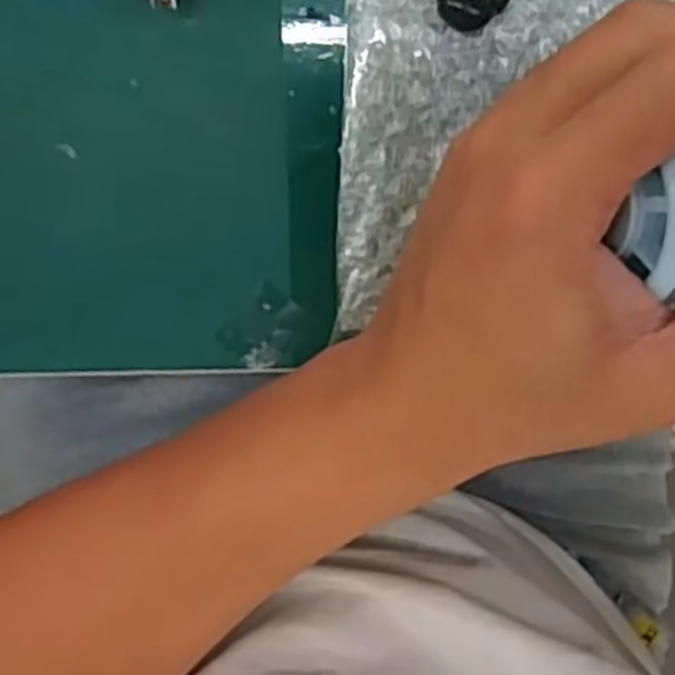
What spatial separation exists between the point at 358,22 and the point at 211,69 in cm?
4.6

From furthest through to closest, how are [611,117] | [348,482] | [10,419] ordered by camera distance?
1. [10,419]
2. [348,482]
3. [611,117]

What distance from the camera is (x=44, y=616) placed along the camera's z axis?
267 millimetres

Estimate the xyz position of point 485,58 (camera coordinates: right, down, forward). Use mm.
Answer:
(44, -83, 259)

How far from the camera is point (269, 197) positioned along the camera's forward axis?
27.4cm

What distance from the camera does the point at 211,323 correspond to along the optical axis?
28.4 centimetres

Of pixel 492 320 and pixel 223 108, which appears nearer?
pixel 492 320

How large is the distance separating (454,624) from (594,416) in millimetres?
122

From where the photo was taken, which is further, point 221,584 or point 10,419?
point 10,419

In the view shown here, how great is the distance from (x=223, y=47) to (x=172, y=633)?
0.561ft

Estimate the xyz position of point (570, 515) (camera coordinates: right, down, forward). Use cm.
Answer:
(11.3, 8.5, 43.6)

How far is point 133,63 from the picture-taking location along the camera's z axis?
10.46 inches

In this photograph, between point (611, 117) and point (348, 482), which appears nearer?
point (611, 117)

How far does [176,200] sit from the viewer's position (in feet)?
0.906

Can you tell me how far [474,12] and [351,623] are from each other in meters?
0.205

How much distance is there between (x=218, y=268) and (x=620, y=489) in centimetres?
26.4

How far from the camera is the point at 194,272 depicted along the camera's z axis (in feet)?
0.924

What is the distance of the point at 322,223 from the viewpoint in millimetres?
275

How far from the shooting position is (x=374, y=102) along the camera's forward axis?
26.4cm

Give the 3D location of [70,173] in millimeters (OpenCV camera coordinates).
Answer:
(-80, -50, 275)

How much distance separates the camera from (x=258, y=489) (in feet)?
0.821

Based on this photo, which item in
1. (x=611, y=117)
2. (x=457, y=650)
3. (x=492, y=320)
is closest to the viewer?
(x=611, y=117)

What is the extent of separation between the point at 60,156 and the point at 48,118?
0.46 inches
